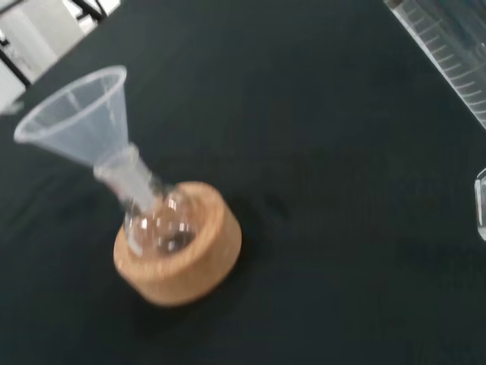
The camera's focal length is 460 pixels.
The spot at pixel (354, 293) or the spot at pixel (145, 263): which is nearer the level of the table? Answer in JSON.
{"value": "spot at pixel (354, 293)"}

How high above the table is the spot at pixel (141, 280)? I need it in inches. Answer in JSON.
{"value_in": 1.1}

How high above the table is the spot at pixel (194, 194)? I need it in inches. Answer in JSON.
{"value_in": 1.3}

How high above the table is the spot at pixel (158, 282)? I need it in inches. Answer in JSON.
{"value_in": 1.0}

